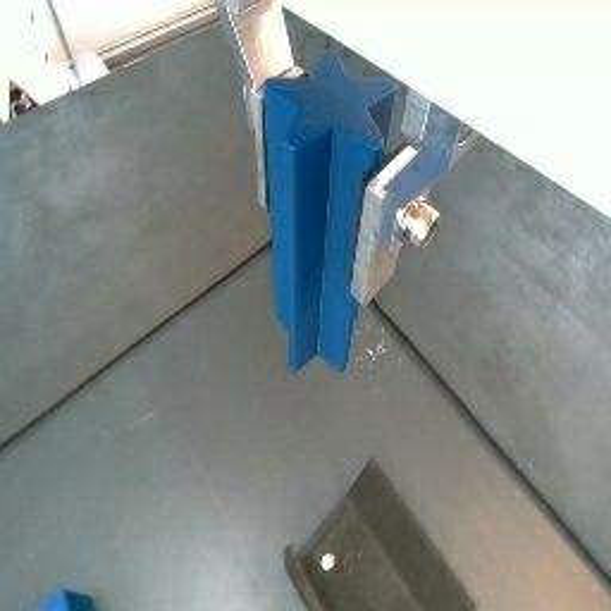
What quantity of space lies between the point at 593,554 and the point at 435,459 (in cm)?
14.6

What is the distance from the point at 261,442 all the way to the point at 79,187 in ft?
0.918

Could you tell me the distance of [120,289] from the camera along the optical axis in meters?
0.422

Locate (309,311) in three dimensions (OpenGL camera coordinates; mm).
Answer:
(5, -1, -156)

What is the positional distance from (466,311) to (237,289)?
0.272m

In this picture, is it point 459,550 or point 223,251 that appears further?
point 223,251

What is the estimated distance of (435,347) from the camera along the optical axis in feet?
1.384

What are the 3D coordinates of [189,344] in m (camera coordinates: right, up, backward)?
(-0.129, -0.033, -0.443)

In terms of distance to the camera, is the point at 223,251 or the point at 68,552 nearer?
the point at 68,552

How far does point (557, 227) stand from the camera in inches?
13.98

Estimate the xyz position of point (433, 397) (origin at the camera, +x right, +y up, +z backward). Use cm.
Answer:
(15.1, -7.5, -41.8)

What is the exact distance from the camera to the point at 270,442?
394mm

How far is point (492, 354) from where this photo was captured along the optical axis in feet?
1.277

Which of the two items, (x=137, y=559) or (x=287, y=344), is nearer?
(x=137, y=559)

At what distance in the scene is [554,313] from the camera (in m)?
0.358

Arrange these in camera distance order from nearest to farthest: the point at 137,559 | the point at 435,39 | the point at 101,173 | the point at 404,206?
1. the point at 435,39
2. the point at 404,206
3. the point at 137,559
4. the point at 101,173

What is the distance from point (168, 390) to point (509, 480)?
1.211ft

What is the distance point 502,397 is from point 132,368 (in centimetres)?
40.5

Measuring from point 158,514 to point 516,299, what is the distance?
1.284 feet

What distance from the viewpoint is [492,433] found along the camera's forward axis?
38.7 centimetres

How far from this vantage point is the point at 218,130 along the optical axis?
459 millimetres

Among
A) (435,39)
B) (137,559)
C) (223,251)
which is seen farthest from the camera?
(223,251)

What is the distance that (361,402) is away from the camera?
415mm
